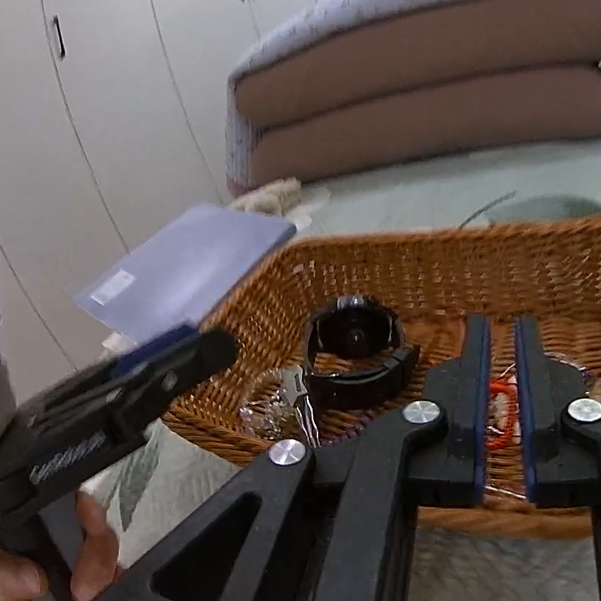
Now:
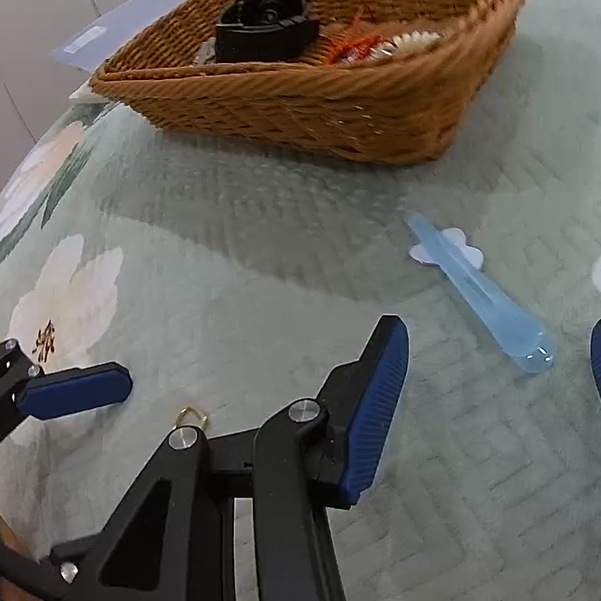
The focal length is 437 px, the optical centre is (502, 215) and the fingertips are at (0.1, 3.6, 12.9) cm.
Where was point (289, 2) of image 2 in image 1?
[373, 319]
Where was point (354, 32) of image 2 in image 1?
[451, 340]
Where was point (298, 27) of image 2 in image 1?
[401, 366]
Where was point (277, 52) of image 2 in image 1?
[382, 394]
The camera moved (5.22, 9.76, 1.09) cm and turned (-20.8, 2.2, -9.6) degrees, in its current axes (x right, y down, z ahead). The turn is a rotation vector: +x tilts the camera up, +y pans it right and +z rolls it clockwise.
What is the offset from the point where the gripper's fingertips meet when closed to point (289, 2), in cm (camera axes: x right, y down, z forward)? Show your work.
Same point in image 1: (373, 319)
Lens distortion: too large to triangulate
Depth ≈ 23.4 cm
Right of the camera ≈ -13.8 cm
Down from the camera ≈ -13.8 cm
From the fingertips = (right, down, depth) − fingertips = (-13.8, -13.8, 23.4) − (0.1, 3.6, 12.9) = (-13.9, -17.4, 10.5) cm
Between the fingers? no
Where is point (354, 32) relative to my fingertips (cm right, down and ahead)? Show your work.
Same point in image 1: (451, 340)
Lens distortion: too large to triangulate
Depth ≈ 26.9 cm
Right of the camera ≈ -10.1 cm
Down from the camera ≈ -12.5 cm
From the fingertips = (right, down, depth) − fingertips = (-10.1, -12.5, 26.9) − (0.1, 3.6, 12.9) = (-10.2, -16.1, 14.0) cm
Between the fingers? no
